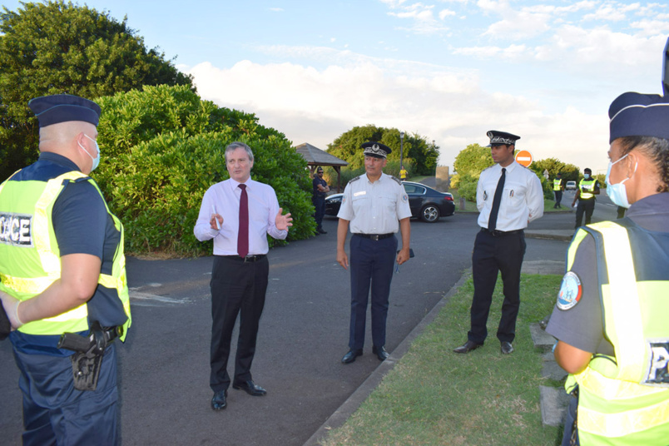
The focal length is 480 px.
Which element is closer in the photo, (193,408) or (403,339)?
(193,408)

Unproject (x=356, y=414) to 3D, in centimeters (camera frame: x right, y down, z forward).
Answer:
(17, 145, 366)

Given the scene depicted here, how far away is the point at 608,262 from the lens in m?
1.41

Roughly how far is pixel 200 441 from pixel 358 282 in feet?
7.30

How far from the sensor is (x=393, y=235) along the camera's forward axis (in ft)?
16.9

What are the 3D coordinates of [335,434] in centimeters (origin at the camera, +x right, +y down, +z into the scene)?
(1, 148, 338)

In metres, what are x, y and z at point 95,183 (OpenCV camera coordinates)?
(-1.09, -0.18, 2.21)

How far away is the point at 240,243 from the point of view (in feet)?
13.1

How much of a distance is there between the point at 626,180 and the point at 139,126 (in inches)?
482

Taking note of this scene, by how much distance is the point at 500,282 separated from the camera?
8.14 meters

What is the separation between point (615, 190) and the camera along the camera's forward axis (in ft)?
5.32

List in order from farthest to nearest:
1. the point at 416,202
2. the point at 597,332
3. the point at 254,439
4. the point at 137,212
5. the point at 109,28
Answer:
the point at 109,28, the point at 416,202, the point at 137,212, the point at 254,439, the point at 597,332

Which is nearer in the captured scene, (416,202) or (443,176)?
(416,202)

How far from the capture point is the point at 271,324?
20.2ft

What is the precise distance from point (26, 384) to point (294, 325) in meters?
4.05

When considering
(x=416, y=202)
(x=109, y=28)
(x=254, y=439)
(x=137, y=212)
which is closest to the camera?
(x=254, y=439)

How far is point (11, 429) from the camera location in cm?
355

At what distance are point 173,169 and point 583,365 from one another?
34.9ft

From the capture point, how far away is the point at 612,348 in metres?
1.46

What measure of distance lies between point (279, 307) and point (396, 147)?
6371cm

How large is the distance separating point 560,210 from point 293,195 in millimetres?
20220

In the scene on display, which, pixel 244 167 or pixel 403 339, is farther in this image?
pixel 403 339

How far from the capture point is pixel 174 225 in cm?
1108
